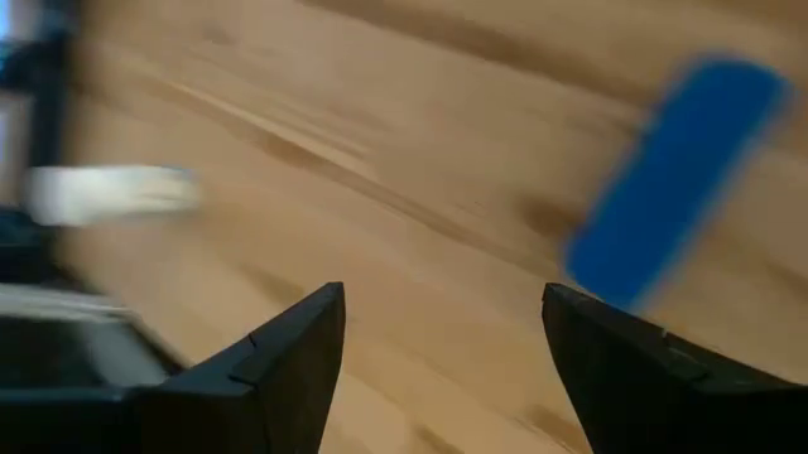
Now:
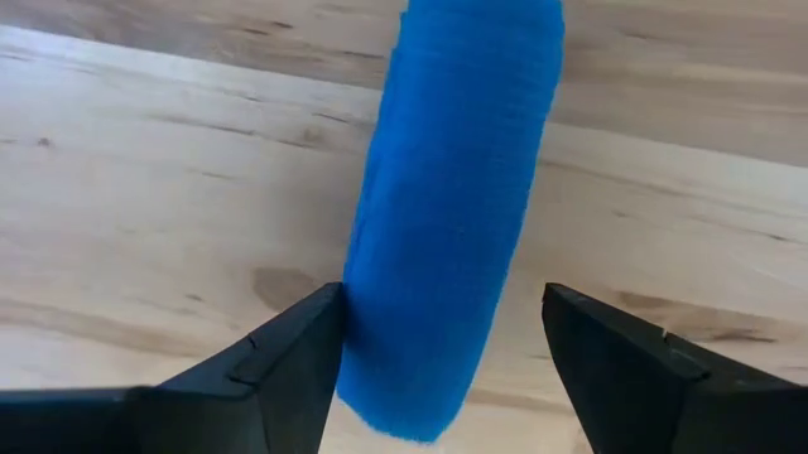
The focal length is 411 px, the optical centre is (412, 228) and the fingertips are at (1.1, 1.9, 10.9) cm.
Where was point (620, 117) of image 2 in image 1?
out of view
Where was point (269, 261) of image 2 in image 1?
[535, 194]
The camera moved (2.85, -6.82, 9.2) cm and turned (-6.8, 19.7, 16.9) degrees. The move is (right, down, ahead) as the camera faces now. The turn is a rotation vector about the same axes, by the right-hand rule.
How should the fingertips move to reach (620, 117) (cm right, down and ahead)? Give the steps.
Match in image 1: out of view, so can't triangulate
Depth by eye ~ 11.2 cm
Right of the camera = (x - centre x) * depth / focal length = (620 - 412) * 11.2 / 411 = 5.7 cm
Down from the camera = (y - centre y) * depth / focal length = (117 - 228) * 11.2 / 411 = -3.0 cm
Offset = (right, down, depth) - fingertips = (5.7, -3.0, 11.2) - (1.1, 1.9, 10.9) = (4.6, -4.9, 0.3) cm
Between the fingers? no
